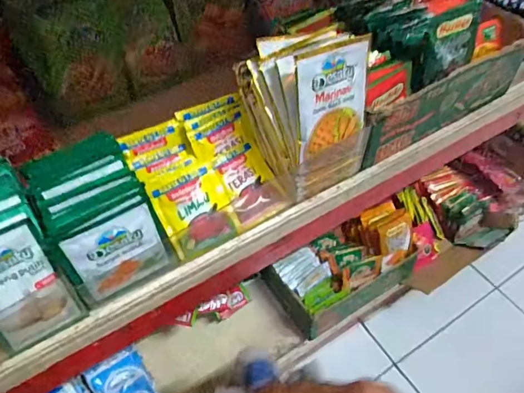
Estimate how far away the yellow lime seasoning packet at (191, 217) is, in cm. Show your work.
Endpoints: (175, 170), (213, 248)
Physical size ~ 8.1 cm
Size in pixels = sqrt((213 - 175)**2 + (248 - 170)**2) = 87 px
Focal length ~ 440 px
Distance from the camera = focal length * physical size / size in pixels = 440 * 8.1 / 87 = 41.0 cm
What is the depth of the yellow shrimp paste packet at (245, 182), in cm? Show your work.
Endpoints: (229, 150), (266, 220)
Physical size ~ 8.1 cm
Size in pixels = sqrt((266 - 229)**2 + (220 - 150)**2) = 79 px
Distance from the camera = focal length * physical size / size in pixels = 440 * 8.1 / 79 = 45.1 cm
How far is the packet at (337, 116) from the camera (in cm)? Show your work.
Endpoints: (332, 44), (331, 186)
Physical size ~ 13.4 cm
Size in pixels = sqrt((332 - 331)**2 + (186 - 44)**2) = 142 px
Distance from the camera = focal length * physical size / size in pixels = 440 * 13.4 / 142 = 41.5 cm
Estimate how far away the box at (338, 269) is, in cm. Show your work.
Endpoints: (277, 301), (411, 218)
Physical size ~ 29.6 cm
Size in pixels = sqrt((411 - 277)**2 + (301 - 218)**2) = 158 px
Distance from the camera = focal length * physical size / size in pixels = 440 * 29.6 / 158 = 82.4 cm
